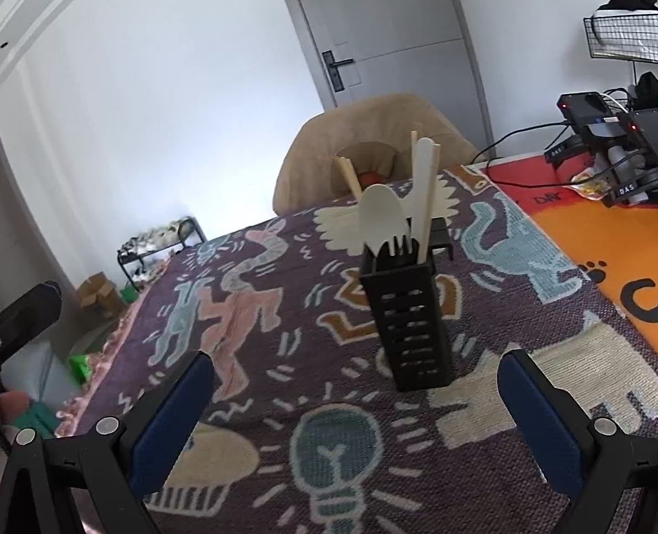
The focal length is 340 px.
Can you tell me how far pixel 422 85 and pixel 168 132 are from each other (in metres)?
1.46

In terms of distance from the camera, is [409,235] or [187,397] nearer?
[187,397]

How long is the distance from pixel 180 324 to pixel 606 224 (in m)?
0.62

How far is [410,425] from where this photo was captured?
0.24 metres

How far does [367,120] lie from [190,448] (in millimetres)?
793

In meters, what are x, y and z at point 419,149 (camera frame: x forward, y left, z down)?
(0.181, -0.051, -0.067)

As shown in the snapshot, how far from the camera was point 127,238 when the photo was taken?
7.022ft

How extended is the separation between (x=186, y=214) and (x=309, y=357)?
1.96 metres

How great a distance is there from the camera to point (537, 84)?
950 mm

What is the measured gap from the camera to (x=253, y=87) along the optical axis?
1.61m

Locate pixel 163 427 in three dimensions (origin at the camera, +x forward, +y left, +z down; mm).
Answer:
(75, 44, 42)

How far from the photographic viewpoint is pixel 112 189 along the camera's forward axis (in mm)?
1937

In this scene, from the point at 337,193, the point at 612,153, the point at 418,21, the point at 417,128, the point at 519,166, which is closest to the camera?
the point at 612,153

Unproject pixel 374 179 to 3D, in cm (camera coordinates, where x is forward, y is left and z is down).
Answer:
(83.9, -11.3, -22.0)

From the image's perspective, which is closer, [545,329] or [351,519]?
[351,519]

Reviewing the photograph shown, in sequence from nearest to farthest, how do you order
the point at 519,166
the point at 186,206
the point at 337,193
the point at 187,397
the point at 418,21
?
the point at 187,397
the point at 519,166
the point at 337,193
the point at 418,21
the point at 186,206

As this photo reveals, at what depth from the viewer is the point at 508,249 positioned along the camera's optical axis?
1.187ft

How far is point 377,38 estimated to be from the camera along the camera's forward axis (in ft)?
4.72

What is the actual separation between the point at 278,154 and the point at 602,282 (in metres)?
1.76

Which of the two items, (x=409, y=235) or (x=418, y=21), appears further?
(x=418, y=21)

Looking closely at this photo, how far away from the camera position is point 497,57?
1.18 m

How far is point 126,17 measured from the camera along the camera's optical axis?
4.361 ft

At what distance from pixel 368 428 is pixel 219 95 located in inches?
72.91
